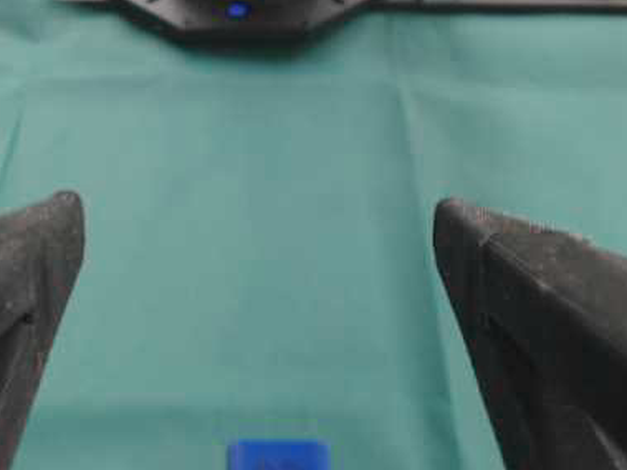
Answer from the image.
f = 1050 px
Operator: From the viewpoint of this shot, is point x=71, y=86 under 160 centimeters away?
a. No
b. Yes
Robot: b.
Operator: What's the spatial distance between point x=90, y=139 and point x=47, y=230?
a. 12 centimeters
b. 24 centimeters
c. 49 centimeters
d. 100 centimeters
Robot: c.
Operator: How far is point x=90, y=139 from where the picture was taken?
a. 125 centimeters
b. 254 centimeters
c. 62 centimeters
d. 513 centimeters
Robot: c.
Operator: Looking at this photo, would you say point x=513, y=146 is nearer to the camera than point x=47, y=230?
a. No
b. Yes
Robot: a.
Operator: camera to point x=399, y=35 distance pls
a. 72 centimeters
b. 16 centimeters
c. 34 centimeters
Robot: a.
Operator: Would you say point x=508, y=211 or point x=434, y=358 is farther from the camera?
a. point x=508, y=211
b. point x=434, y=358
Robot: a.
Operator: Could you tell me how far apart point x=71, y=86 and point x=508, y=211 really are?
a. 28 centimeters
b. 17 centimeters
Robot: a.
